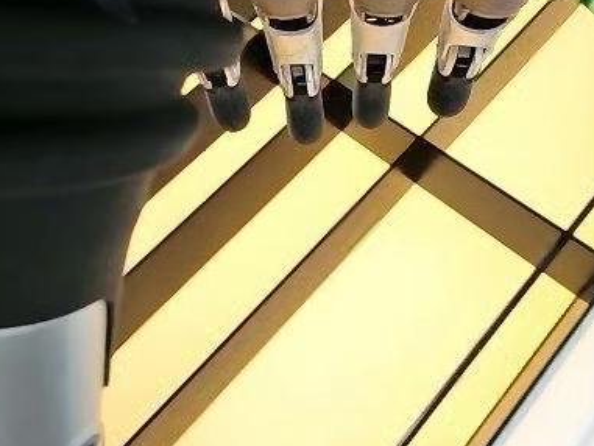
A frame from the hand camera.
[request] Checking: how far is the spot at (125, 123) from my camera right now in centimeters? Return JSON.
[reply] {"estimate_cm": 6.0}
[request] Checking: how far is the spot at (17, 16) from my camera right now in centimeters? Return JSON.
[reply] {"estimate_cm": 5.1}
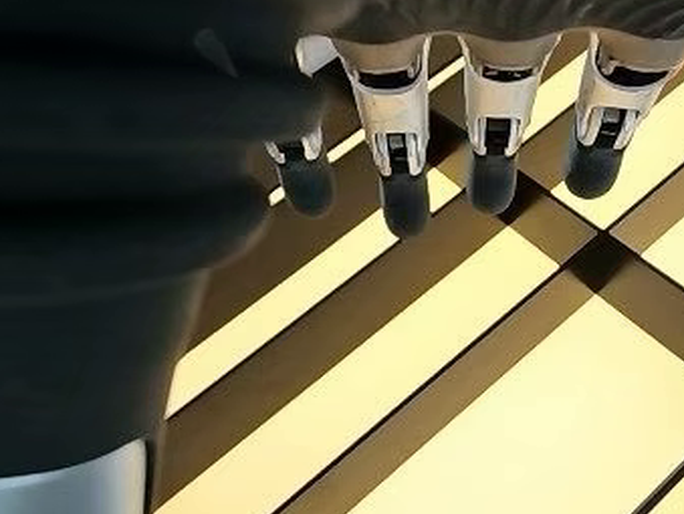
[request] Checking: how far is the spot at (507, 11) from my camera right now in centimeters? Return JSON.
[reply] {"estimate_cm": 8.9}
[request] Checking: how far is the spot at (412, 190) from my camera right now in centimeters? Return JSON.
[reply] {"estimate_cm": 17.8}
